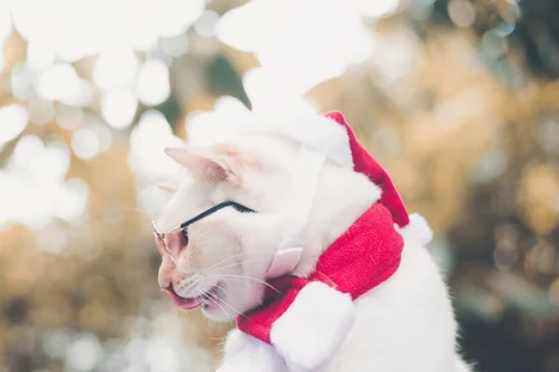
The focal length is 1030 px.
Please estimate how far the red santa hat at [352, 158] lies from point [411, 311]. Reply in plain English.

I'd say 9.8 centimetres.

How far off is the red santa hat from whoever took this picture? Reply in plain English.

About 56.3 centimetres from the camera.

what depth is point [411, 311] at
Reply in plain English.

Approximately 51.0 centimetres.

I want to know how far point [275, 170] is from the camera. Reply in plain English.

The depth is 52.6 centimetres.

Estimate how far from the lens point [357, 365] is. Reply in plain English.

Point [357, 365] sits about 50.1 centimetres away.

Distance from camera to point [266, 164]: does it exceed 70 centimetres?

nope

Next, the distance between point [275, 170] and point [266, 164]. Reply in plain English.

I'd say 0.6 centimetres.

